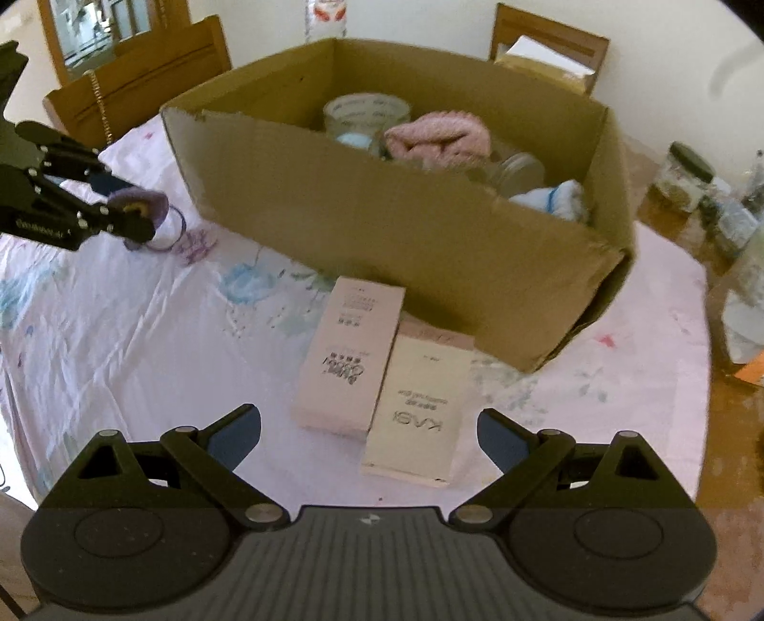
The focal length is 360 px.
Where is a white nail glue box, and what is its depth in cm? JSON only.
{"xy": [343, 367], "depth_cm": 16.5}
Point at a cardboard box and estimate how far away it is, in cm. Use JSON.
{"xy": [483, 266], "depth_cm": 14.8}
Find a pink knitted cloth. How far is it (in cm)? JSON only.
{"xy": [441, 139], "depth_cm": 20.2}
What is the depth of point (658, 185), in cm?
31.4
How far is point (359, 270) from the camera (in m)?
0.202
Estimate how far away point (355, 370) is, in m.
0.165
